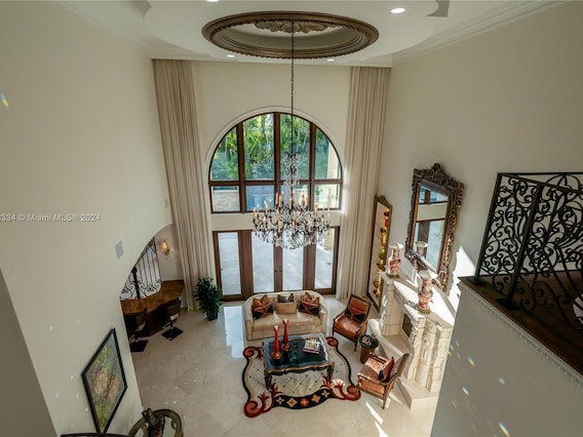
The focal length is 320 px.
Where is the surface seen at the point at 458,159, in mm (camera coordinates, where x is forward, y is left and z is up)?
(4771, -2524, 892)

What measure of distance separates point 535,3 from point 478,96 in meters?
1.13

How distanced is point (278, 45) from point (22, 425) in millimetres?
5451

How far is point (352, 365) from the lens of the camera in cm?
633

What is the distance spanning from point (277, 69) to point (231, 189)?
280 cm

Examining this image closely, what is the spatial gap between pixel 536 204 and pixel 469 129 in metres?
2.54

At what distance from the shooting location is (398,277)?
6543 mm

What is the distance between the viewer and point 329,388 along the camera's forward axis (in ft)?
18.9

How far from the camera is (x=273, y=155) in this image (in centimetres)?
733

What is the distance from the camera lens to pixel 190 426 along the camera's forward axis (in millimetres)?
5107

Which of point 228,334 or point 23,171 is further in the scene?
point 228,334

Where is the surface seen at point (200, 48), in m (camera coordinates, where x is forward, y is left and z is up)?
(4.67, 1.32, 2.47)

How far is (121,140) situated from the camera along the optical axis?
15.2 feet

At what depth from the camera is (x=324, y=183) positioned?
7.66 m

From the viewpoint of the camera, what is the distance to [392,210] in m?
6.90

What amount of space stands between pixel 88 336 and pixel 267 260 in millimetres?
4978

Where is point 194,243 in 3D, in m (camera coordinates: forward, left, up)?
(7.41, 2.23, -0.58)

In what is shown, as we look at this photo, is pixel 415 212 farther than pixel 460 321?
Yes

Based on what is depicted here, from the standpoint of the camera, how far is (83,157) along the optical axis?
360cm

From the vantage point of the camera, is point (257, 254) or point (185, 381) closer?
point (185, 381)

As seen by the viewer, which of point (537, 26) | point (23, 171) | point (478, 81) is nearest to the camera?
point (23, 171)

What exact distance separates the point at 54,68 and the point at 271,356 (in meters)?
5.24

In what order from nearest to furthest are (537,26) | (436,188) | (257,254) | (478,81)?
(537,26) < (478,81) < (436,188) < (257,254)
